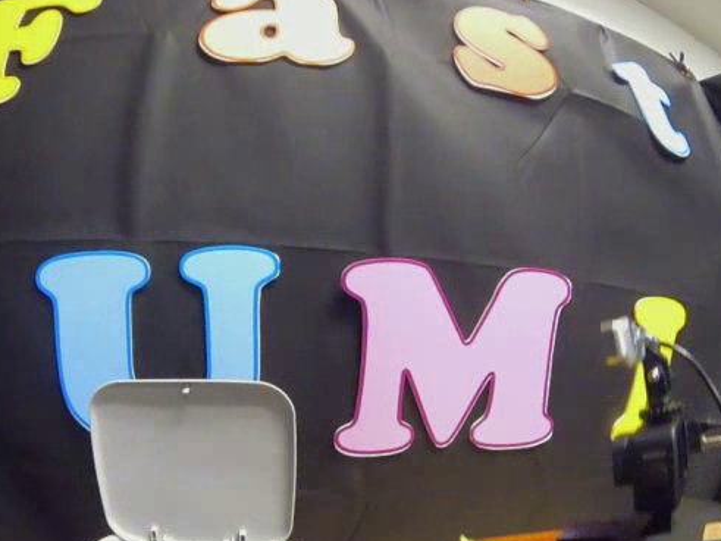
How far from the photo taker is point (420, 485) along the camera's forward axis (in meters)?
0.661

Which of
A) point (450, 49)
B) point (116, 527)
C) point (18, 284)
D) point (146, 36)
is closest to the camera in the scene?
point (116, 527)

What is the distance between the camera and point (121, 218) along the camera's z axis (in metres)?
0.574

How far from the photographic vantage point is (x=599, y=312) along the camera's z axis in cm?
71.8

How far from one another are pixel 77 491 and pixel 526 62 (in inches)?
43.83

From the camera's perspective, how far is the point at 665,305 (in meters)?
0.744

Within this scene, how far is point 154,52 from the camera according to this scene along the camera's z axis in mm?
604

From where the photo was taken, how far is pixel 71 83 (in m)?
0.561

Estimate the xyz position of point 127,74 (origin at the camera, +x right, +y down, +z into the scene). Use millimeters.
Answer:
(-318, -355, 589)

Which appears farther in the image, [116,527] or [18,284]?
[18,284]

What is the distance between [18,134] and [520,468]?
982 mm

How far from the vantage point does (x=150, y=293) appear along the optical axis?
1.894 feet

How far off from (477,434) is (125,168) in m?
0.675

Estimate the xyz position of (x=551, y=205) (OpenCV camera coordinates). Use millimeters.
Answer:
(308, -132, 715)

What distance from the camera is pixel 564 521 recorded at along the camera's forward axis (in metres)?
0.717

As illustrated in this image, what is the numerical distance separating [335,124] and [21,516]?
86.4 centimetres

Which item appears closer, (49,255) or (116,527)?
(116,527)

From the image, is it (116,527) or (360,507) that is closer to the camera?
(116,527)

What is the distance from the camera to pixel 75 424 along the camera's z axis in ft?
1.786

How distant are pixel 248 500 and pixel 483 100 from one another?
72.3 centimetres

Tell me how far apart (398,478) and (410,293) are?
32.0cm

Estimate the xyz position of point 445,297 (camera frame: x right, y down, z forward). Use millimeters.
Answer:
(120, 40, 656)

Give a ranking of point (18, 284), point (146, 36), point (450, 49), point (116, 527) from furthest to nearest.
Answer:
point (450, 49), point (146, 36), point (18, 284), point (116, 527)
